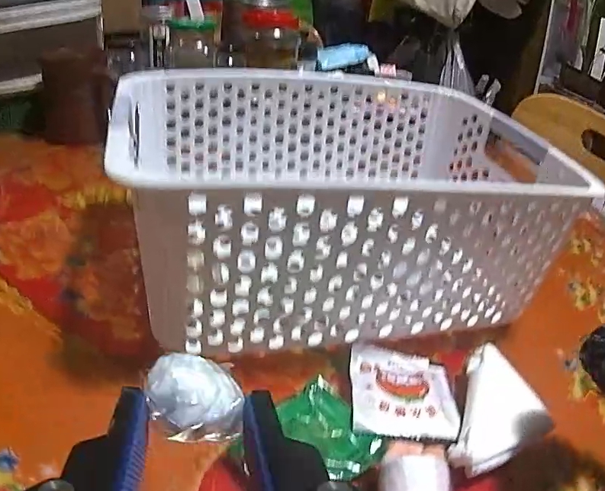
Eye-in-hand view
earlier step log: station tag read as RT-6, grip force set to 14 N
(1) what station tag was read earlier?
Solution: The station tag was read as RT-6.
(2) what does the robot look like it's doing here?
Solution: picking up small packaged items, probably to put in the basket
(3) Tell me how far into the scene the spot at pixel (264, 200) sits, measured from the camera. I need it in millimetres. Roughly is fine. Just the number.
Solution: 195
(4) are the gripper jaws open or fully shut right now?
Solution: open
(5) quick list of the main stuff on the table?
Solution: white basket, green packet, white and red packet, clear-wrapped item, folded white item, jars
